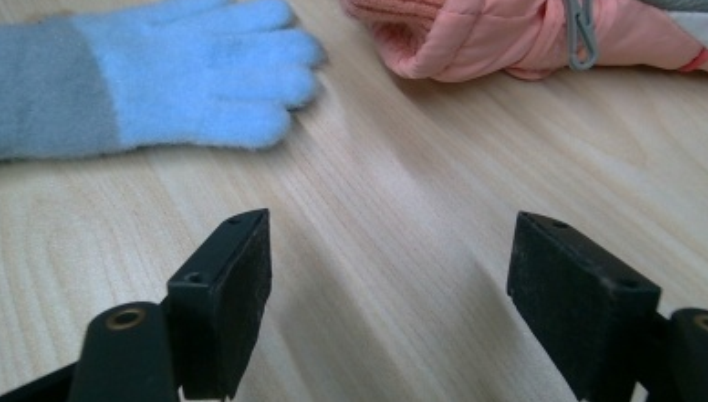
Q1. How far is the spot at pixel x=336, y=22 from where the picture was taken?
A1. The estimated depth of the spot at pixel x=336, y=22 from the camera is 16.3 cm.

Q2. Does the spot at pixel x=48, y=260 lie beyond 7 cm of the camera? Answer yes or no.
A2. Yes

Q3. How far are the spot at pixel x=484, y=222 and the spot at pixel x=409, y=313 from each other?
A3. The spot at pixel x=484, y=222 and the spot at pixel x=409, y=313 are 3.8 cm apart.

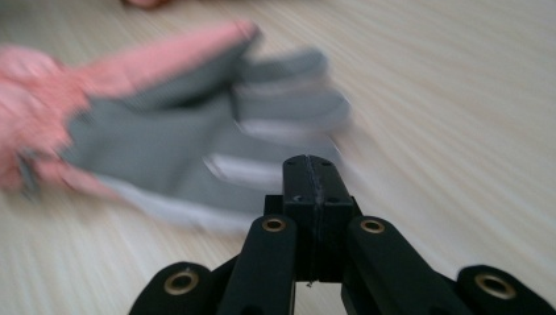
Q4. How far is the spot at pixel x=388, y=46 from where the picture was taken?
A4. The estimated depth of the spot at pixel x=388, y=46 from the camera is 22.5 cm.

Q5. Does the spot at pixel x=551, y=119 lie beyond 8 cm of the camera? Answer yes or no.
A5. Yes

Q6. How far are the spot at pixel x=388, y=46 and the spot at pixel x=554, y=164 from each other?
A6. The spot at pixel x=388, y=46 and the spot at pixel x=554, y=164 are 13.2 cm apart.

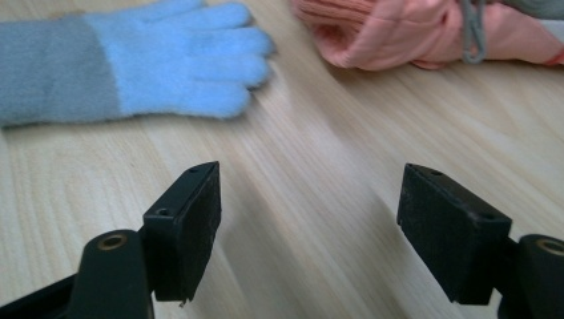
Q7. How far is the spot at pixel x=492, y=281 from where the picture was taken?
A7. The estimated depth of the spot at pixel x=492, y=281 from the camera is 6.4 cm.

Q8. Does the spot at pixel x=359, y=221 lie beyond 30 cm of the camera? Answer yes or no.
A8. No

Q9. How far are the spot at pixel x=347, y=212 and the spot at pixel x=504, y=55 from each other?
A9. The spot at pixel x=347, y=212 and the spot at pixel x=504, y=55 are 10.3 cm apart.

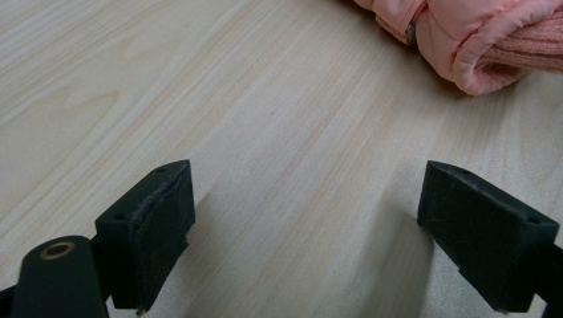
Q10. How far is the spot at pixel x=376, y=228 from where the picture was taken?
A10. The estimated depth of the spot at pixel x=376, y=228 from the camera is 10.3 cm.

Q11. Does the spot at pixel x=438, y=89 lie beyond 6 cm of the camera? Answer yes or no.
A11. Yes

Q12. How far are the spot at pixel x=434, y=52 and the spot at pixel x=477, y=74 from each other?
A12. The spot at pixel x=434, y=52 and the spot at pixel x=477, y=74 are 2.0 cm apart.

